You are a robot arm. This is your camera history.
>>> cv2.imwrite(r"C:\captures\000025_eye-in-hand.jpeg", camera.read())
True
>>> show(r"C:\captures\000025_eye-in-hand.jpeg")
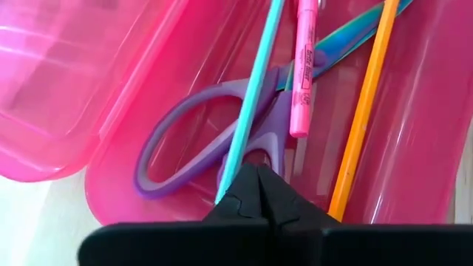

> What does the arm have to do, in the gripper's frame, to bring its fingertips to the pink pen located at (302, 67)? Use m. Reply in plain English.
Getting the fingertips onto the pink pen located at (302, 67) requires moving 0.022m right, 0.046m up and 0.026m forward.
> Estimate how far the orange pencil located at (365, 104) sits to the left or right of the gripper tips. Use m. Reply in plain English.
Measured sideways from the fingers, the position of the orange pencil located at (365, 104) is 0.053m right.
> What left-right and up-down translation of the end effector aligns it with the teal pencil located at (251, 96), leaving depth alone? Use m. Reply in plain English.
To center the teal pencil located at (251, 96) on the tool axis, the gripper moves 0.004m left and 0.034m up.
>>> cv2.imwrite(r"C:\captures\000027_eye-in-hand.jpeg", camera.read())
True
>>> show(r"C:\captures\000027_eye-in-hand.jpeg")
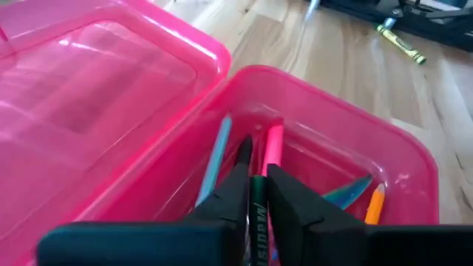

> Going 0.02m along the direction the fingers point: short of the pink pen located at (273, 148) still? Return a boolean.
True
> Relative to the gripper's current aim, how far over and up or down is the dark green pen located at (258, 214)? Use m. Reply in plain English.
The end effector points straight at the dark green pen located at (258, 214) after shifting 0.003m left and 0.003m down.
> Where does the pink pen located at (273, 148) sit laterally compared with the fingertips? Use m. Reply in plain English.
Taken left-right from the claw, the pink pen located at (273, 148) is located 0.012m right.
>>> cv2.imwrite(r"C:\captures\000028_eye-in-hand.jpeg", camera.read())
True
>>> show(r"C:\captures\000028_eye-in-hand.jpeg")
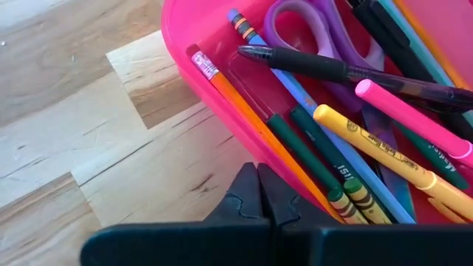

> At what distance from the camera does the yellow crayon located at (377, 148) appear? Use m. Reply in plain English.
The z-distance from the camera to the yellow crayon located at (377, 148) is 0.107m.
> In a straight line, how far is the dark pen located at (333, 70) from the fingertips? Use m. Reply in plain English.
From the end effector fingertips to the dark pen located at (333, 70) it is 0.060m.
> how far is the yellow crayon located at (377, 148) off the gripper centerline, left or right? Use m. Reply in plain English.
With respect to the gripper tips, the lateral displacement of the yellow crayon located at (377, 148) is 0.053m right.
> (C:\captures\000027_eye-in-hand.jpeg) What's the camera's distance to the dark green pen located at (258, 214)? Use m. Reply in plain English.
The dark green pen located at (258, 214) has a depth from the camera of 0.089m.
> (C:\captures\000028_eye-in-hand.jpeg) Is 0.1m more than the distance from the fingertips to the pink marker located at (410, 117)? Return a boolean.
True
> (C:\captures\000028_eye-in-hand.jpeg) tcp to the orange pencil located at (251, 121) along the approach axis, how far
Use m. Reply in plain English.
The remaining forward travel before the fingers are even with the orange pencil located at (251, 121) is 0.008m.
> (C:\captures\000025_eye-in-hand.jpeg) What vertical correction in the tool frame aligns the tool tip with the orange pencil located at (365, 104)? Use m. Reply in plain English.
In the gripper's frame, the orange pencil located at (365, 104) sits relative to its pointing line, up or down, at 0.029m up.
